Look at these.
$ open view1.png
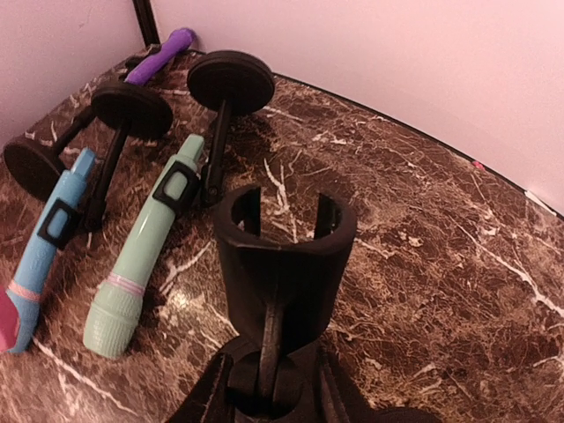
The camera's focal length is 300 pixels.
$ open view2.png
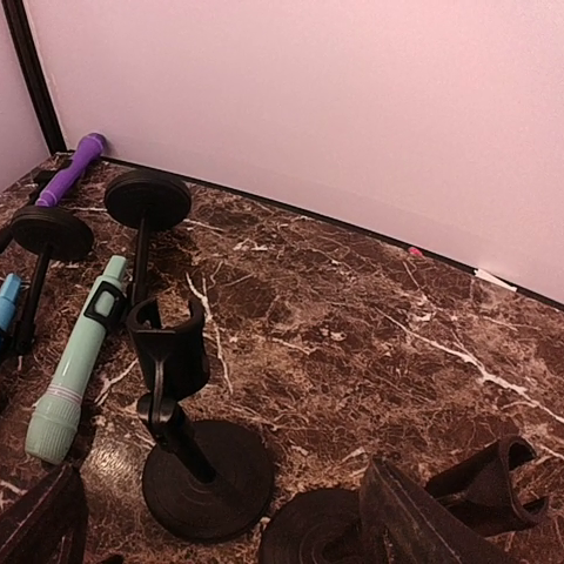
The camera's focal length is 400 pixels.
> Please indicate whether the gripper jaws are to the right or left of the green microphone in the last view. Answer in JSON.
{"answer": "right"}
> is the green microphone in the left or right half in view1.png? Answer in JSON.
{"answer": "left"}
